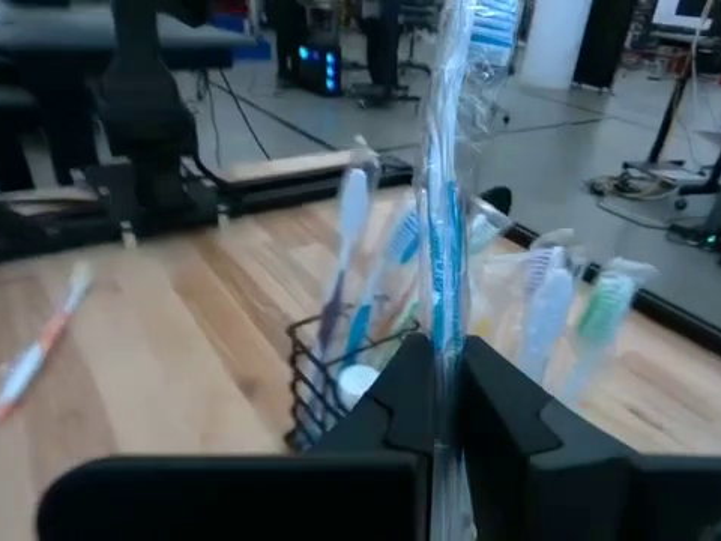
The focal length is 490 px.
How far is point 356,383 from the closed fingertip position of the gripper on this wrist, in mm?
153

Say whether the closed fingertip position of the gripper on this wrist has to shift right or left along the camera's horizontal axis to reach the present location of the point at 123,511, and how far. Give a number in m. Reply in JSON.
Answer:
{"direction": "left", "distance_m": 0.036}

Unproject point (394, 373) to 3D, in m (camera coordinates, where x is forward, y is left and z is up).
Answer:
(0.083, -0.006, -0.018)

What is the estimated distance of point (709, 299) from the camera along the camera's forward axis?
222.5 cm

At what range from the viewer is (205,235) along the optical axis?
1.951ft

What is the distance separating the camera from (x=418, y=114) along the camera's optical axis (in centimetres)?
463.5

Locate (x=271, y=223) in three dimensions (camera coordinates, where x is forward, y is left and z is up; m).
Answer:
(0.631, 0.112, 0.060)

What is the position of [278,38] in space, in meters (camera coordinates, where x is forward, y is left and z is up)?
(5.104, 0.836, 2.404)

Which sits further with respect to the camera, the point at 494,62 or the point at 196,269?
the point at 196,269

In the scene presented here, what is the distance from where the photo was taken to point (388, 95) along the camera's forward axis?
4873 millimetres

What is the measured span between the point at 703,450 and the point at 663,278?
94.00 inches

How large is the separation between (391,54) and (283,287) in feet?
15.428

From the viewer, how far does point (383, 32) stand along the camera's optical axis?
4.580 metres

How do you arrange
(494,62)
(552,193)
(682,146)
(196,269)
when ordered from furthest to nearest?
(682,146) → (552,193) → (196,269) → (494,62)

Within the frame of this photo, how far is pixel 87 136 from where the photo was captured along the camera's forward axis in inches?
35.81

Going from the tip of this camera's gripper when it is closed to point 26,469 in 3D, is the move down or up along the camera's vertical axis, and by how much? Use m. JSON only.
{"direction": "down", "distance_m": 0.105}

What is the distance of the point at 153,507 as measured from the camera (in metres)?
0.036

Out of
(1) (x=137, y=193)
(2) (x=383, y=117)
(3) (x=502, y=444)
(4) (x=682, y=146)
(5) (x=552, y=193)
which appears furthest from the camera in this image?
(2) (x=383, y=117)

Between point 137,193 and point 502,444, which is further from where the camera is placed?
point 137,193

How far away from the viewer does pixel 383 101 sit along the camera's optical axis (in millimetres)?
4946

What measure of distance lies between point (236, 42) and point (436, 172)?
1.094 meters

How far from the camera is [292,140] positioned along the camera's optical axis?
12.148 ft

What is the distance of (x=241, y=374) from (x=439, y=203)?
32.9cm

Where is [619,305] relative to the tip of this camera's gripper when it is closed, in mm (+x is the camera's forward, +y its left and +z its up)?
(89, -90, 4)

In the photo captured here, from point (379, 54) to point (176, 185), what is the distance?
15.077 feet
